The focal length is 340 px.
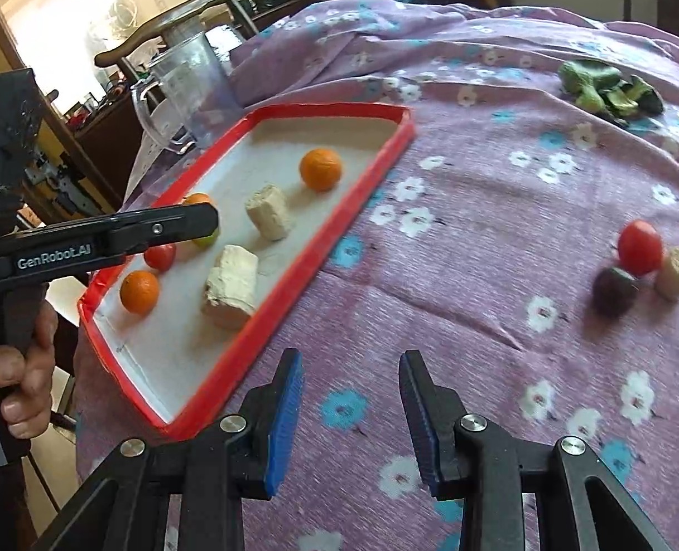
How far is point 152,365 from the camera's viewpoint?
225mm

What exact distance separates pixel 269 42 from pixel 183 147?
0.192m

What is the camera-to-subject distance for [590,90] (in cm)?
23.4

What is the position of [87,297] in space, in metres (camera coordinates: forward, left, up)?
(0.268, 0.244, -0.022)

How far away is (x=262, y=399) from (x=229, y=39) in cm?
93.6

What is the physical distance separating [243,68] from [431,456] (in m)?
0.493

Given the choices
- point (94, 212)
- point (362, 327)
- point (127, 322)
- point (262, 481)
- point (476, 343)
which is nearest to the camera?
point (262, 481)

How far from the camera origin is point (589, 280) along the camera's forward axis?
161 millimetres

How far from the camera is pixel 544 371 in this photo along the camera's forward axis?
143 mm

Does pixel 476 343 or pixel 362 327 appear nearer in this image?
pixel 476 343

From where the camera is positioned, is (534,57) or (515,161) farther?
(534,57)

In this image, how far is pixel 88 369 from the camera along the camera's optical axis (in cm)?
24.9

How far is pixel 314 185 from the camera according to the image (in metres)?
0.266

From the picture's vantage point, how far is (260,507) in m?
0.146

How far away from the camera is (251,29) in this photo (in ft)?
2.492

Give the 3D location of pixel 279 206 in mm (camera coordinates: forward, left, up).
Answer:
(241, 43, 50)

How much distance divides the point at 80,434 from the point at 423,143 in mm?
395
